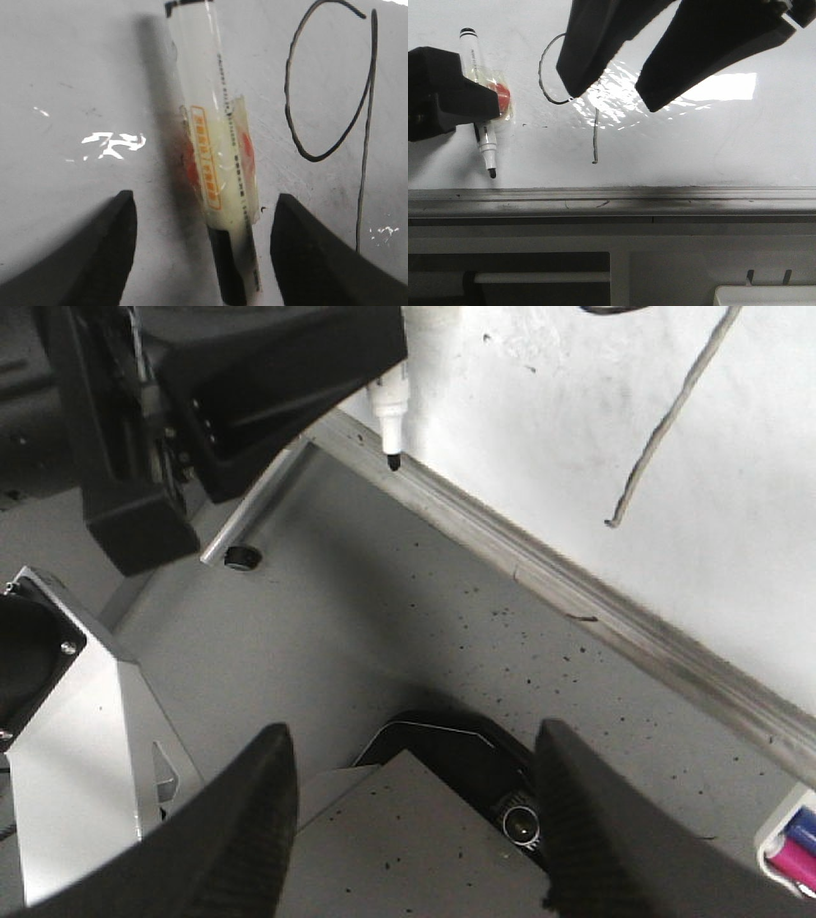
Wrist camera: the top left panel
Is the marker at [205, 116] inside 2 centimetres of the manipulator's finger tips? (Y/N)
N
